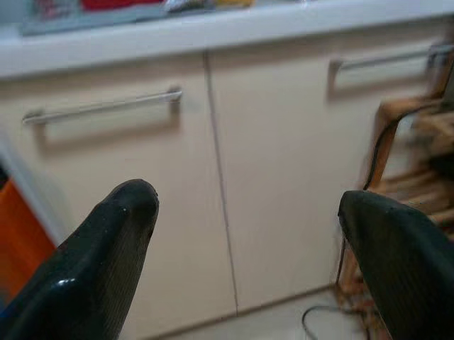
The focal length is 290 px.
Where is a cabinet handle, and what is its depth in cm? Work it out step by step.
Pixel: (35, 117)
Opposite edges: (23, 118), (181, 94)
Apparent size = √((181 − 23)² + (118 − 94)²) = 160 px
Actual size ≈ 19.2 cm
Distance from the camera = focal length × actual size / apparent size = 290 × 19.2 / 160 = 34.8 cm
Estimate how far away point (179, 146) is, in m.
0.42
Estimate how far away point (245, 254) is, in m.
0.61
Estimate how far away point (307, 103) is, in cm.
43.5
